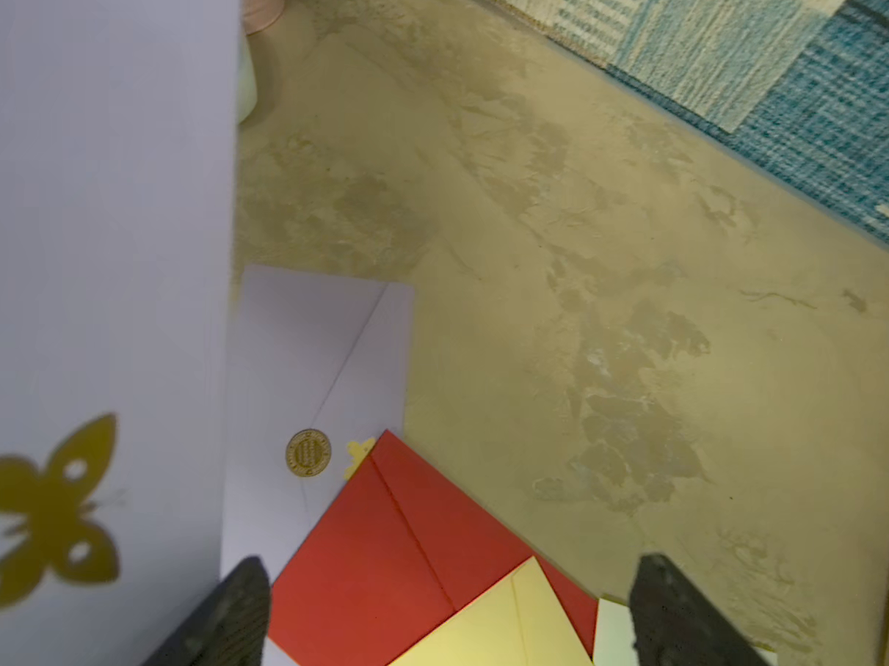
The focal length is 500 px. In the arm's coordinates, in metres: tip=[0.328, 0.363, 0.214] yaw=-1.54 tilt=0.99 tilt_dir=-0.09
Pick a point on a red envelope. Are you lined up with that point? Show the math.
Red envelope: pixel (405, 549)
Spot straight below the gripper: (390, 610)
Offset right in the image ≈ 0.006 m
Offset up in the image ≈ 0.027 m
Image right, in the arm's axes = (cos(yaw), sin(yaw)) = (cos(-1.54), sin(-1.54)) = (0.031, -1.000)
Image up, in the arm's axes = (-sin(yaw), cos(yaw)) = (1.000, 0.031)
Move = offset right * image right + offset up * image up = 0.006 * (0.031, -1.000) + 0.027 * (1.000, 0.031) = (0.027, -0.005) m
New position = tip + move = (0.328, 0.363) + (0.027, -0.005) = (0.355, 0.358) m
Length of the move = sqrt(0.027^2 + (-0.005)^2) = 0.027 m
Lined up (within 0.02 m)? 0.027 >= 0.02, so no
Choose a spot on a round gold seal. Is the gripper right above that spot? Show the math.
Round gold seal: pixel (307, 451)
Spot straight below the gripper: (390, 610)
Offset right in the image ≈ -0.053 m
Offset up in the image ≈ 0.074 m
Image right, in the arm's axes = (cos(yaw), sin(yaw)) = (cos(-1.54), sin(-1.54)) = (0.031, -1.000)
Image up, in the arm's axes = (-sin(yaw), cos(yaw)) = (1.000, 0.031)
Move = offset right * image right + offset up * image up = -0.053 * (0.031, -1.000) + 0.074 * (1.000, 0.031) = (0.072, 0.055) m
New position = tip + move = (0.328, 0.363) + (0.072, 0.055) = (0.400, 0.418) m
Length of the move = sqrt(0.072^2 + 0.055^2) = 0.091 m
Lined up (within 0.02 m)? 0.091 >= 0.02, so no
